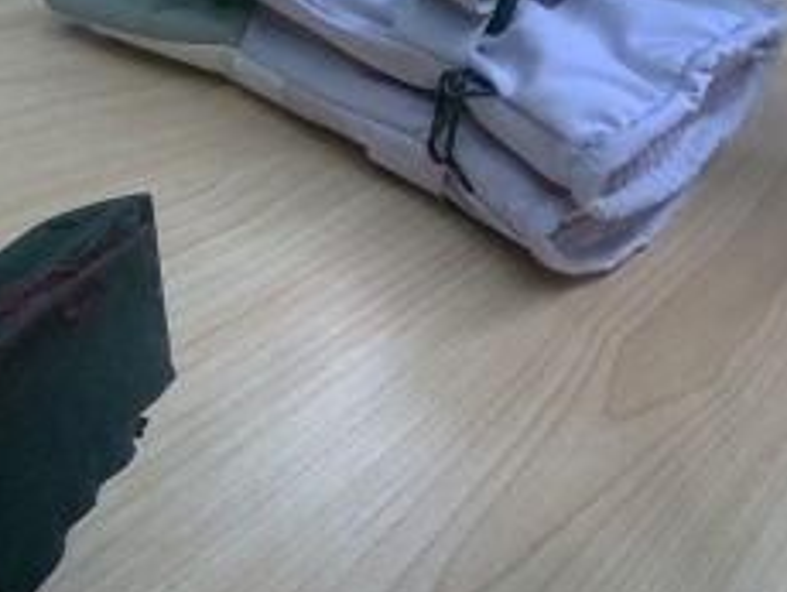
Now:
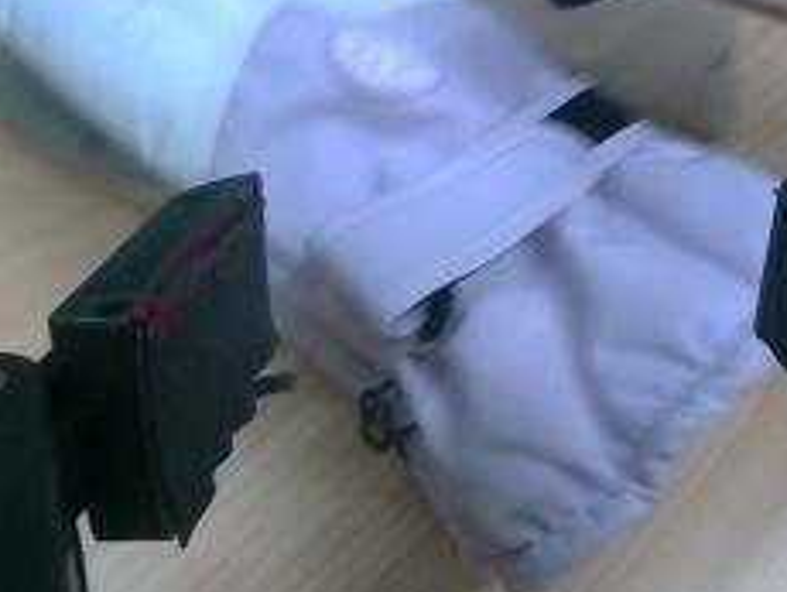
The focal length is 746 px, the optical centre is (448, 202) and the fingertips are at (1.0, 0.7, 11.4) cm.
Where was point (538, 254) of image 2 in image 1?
[574, 8]
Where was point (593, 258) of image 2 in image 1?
out of view
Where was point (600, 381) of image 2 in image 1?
[641, 44]
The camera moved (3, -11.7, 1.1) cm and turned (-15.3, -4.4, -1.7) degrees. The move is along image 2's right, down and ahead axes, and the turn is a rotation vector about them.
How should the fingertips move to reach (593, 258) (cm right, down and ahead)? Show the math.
Same point in image 1: out of view, so can't triangulate
Depth by eye ≈ 15.7 cm
Right of the camera = (x − centre x) × depth ÷ focal length = (593 − 448) × 15.7 ÷ 746 = 3.1 cm
Down from the camera = (y − centre y) × depth ÷ focal length = (258 − 202) × 15.7 ÷ 746 = 1.2 cm
From the fingertips = (right, down, depth) − fingertips = (3.1, 1.2, 15.7) − (1.0, 0.7, 11.4) = (2.1, 0.5, 4.3) cm
Between the fingers? no
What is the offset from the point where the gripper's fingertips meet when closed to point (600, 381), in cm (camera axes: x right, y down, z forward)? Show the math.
Same point in image 1: (641, 44)
Lens distortion: small
With the camera's turn undone = (641, 44) rotated by (15.3, 4.4, 1.7) degrees = (735, -182)
Parallax in y = -182 − 381 = -563 px
Pixels from centre = -182 − 202 = -384 px
Depth = (focal length × move down − pixels from centre × move ahead) ÷ parallax = (746 × (-11.7) − (-384) × 1.1) ÷ (-563) = (-8728.2 − (-422.4)) ÷ (-563) = -8305.8 ÷ (-563) = 14.8 cm
Right of the camera = (x − centre x) × depth ÷ focal length = (600 − 448) × 14.8 ÷ 746 = 3.0 cm
Down from the camera = (y − centre y) × depth ÷ focal length = (381 − 202) × 14.8 ÷ 746 = 3.6 cm
From the fingertips = (right, down, depth) − fingertips = (3.0, 3.6, 14.8) − (1.0, 0.7, 11.4) = (2.0, 2.9, 3.4) cm
Between the fingers? no
